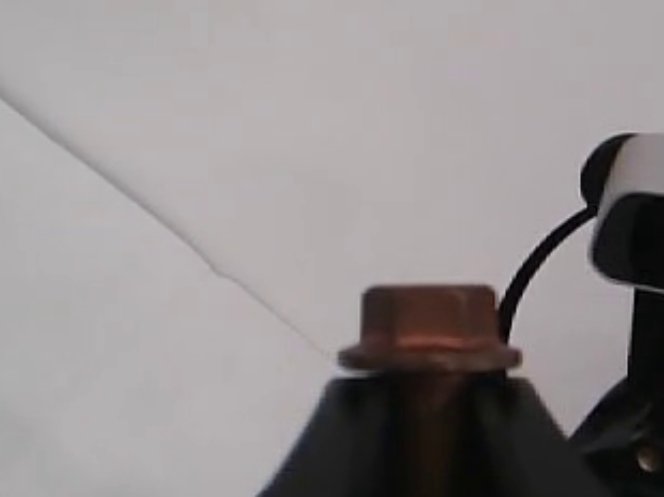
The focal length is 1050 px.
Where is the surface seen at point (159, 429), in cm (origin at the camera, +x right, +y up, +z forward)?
(-9.3, -9.8, 59.7)

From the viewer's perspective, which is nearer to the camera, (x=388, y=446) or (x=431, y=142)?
(x=388, y=446)

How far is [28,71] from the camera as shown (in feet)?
2.349

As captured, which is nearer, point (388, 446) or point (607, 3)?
point (388, 446)

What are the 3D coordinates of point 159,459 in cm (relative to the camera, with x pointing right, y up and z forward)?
(-9.0, -11.1, 58.0)

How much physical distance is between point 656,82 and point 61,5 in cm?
37.8

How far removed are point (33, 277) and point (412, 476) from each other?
545 mm

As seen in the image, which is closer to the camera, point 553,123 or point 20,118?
point 553,123

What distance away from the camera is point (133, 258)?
692 millimetres

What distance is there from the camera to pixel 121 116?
27.94 inches

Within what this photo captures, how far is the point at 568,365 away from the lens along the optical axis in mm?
689

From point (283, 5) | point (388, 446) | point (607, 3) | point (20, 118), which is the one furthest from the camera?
point (20, 118)

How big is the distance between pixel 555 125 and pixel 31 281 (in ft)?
1.043

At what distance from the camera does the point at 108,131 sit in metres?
0.717

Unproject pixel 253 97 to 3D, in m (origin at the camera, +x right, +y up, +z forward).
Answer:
(-0.050, 0.097, 0.676)

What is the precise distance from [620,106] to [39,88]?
381 mm

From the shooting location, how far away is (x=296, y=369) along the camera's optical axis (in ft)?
2.330

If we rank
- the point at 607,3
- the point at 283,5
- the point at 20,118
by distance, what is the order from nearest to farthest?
the point at 607,3 < the point at 283,5 < the point at 20,118

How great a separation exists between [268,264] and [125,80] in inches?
6.07

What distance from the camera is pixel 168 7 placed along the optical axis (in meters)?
0.668

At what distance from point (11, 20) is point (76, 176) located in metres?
0.110

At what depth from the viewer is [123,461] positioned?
56.5cm

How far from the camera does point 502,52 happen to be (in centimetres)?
61.6
